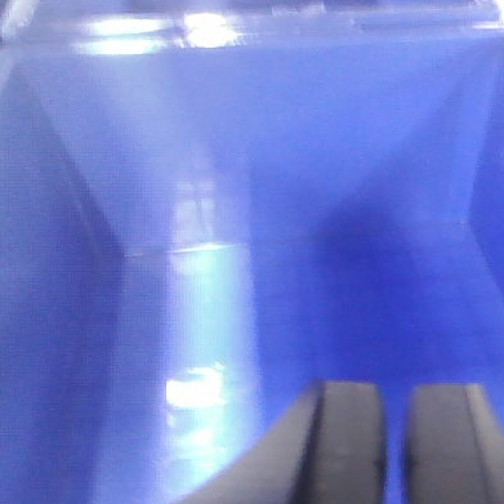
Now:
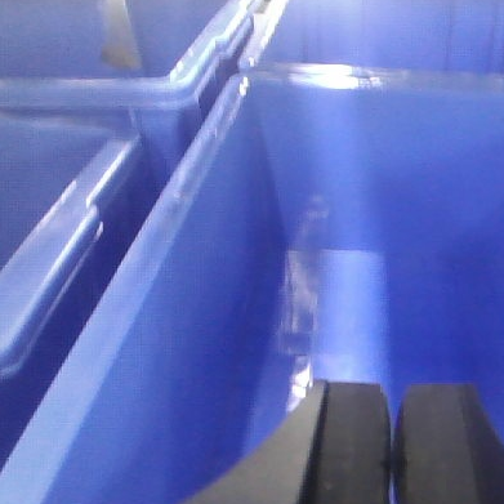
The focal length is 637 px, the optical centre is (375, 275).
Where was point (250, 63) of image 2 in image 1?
[17, 27]
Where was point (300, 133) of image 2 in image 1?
[104, 115]
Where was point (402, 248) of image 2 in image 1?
[267, 233]
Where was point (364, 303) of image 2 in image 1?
[225, 317]
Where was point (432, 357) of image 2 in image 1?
[311, 380]
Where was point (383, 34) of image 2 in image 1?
out of view
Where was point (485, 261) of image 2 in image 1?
[366, 234]
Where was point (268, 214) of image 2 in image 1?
[86, 220]
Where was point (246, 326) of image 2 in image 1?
[73, 381]
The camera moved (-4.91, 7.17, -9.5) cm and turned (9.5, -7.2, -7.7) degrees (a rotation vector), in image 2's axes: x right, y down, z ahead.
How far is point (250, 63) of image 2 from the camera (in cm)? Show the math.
Match in image 1: (17, 27)
Lens distortion: small
With the camera's turn undone = (17, 27) rotated by (-9.5, 7.2, 7.7) degrees = (156, 117)
Shift in x = 156 - 250 = -94 px
Pixels from centre = 156 - 375 = -219 px
Depth = (focal length · move right - pixels from centre · move ahead) / shift = (637 · (-4.91) - (-219) · (-9.5)) / (-94) = (-3127.67 - 2080.5) / (-94) = -5208.17 / (-94) = 55.4 cm
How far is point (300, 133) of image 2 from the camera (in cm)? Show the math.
Match in image 1: (104, 115)
Lens distortion: small
With the camera's turn undone = (104, 115) rotated by (-9.5, 7.2, 7.7) degrees = (216, 201)
Shift in x = 216 - 300 = -84 px
Pixels from centre = 216 - 375 = -159 px
Depth = (focal length · move right - pixels from centre · move ahead) / shift = (637 · (-4.91) - (-159) · (-9.5)) / (-84) = (-3127.67 - 1510.5) / (-84) = -4638.17 / (-84) = 55.2 cm
